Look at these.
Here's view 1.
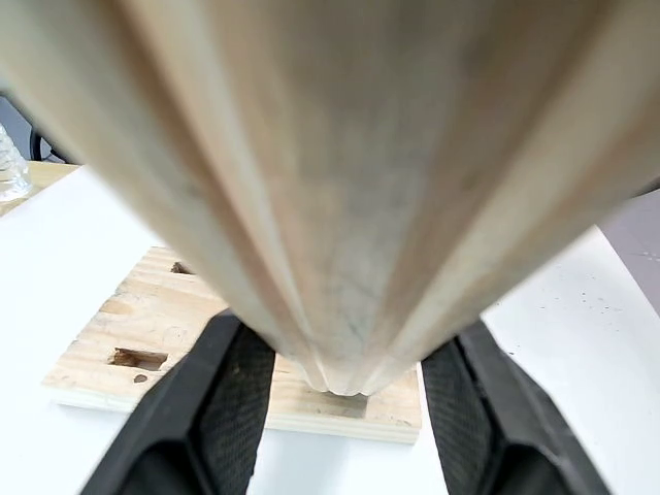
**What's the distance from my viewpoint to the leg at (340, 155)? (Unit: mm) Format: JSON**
{"value_mm": 36}

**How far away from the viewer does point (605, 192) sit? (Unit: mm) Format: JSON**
{"value_mm": 39}

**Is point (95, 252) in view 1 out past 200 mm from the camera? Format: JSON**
{"value": true}

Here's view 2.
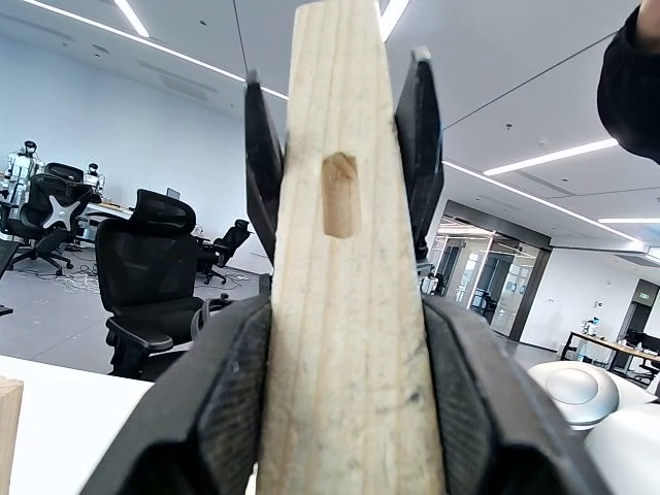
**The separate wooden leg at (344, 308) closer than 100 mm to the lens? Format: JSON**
{"value": true}

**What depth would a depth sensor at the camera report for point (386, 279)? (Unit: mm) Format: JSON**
{"value_mm": 81}

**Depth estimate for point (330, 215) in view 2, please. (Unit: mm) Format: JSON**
{"value_mm": 92}

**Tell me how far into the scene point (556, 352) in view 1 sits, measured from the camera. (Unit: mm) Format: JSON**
{"value_mm": 257}

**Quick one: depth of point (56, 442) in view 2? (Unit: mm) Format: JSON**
{"value_mm": 415}

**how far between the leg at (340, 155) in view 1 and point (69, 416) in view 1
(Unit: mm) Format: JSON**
{"value_mm": 257}

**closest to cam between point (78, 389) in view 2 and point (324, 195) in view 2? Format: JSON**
{"value": "point (324, 195) in view 2"}

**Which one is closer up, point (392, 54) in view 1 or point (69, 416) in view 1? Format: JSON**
{"value": "point (392, 54) in view 1"}

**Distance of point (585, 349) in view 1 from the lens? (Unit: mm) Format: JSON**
{"value_mm": 261}

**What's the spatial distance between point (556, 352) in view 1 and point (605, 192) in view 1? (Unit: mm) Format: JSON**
{"value_mm": 271}

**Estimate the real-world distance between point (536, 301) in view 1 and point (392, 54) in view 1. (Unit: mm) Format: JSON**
{"value_mm": 324}

